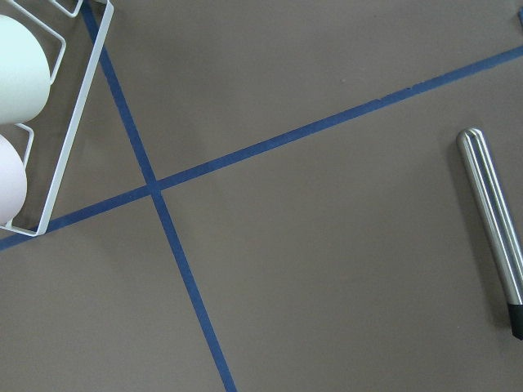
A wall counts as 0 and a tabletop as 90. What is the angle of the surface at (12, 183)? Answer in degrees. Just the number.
18
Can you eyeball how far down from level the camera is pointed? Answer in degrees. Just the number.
87
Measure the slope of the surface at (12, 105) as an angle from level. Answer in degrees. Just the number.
78
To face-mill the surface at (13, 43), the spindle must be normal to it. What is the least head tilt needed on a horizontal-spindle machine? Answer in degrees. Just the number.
31
